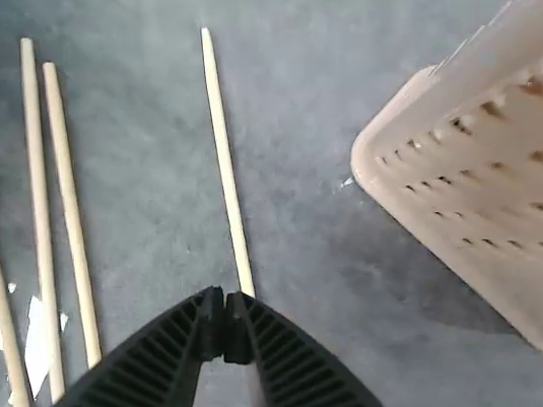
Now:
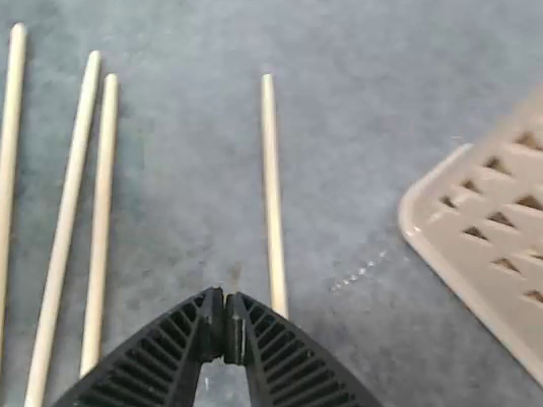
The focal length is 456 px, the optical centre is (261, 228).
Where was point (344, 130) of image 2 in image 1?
[291, 77]
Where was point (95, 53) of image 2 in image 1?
[27, 40]
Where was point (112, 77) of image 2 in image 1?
[49, 67]
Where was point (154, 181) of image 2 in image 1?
[112, 167]
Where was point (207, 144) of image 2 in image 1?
[155, 119]
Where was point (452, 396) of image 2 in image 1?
[404, 321]
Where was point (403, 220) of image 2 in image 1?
[356, 166]
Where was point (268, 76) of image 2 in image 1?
[206, 31]
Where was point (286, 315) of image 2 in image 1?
[252, 274]
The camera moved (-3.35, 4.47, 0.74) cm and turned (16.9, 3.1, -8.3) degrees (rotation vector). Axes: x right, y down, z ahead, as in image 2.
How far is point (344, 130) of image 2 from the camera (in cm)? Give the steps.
Same point in image 1: (291, 77)
Lens distortion: small
With the camera's turn undone = (291, 77) rotated by (-16.9, -3.1, 8.3) degrees = (276, 220)
Shift in y = 220 − 130 = 90 px
Pixels from centre = 220 − 228 = -8 px
Depth = (focal length × move down − pixels from centre × move ahead) / shift = (456 × 4.47 − (-8) × 0.74) / 90 = (2038.32 − (-5.92)) / 90 = 2044.24 / 90 = 22.7 cm
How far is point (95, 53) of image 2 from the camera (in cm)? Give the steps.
Same point in image 1: (27, 40)
Lens distortion: small
With the camera's turn undone = (27, 40) rotated by (-16.9, -3.1, 8.3) degrees = (35, 150)
Shift in y = 150 − 53 = 97 px
Pixels from centre = 150 − 228 = -78 px
Depth = (focal length × move down − pixels from centre × move ahead) / shift = (456 × 4.47 − (-78) × 0.74) / 97 = (2038.32 − (-57.72)) / 97 = 2096.04 / 97 = 21.6 cm
